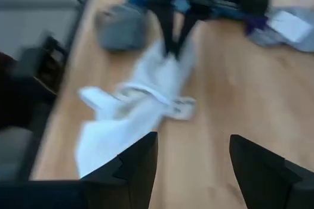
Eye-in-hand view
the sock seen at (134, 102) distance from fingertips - 0.13 metres.
